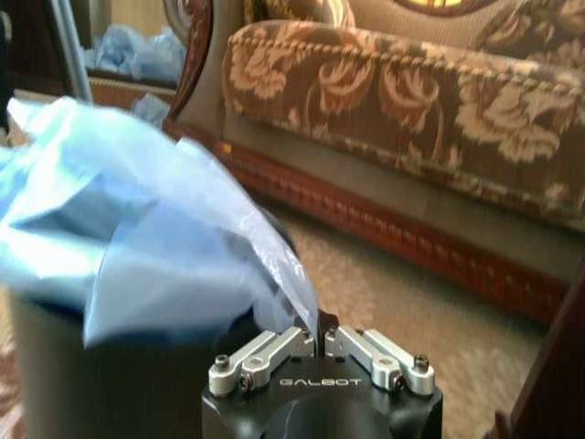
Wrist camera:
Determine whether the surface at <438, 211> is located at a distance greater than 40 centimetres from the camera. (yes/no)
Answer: yes
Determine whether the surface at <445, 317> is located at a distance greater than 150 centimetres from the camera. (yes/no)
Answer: no
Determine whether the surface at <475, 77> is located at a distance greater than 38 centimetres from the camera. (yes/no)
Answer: yes
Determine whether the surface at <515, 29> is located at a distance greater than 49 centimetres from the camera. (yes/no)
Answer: yes
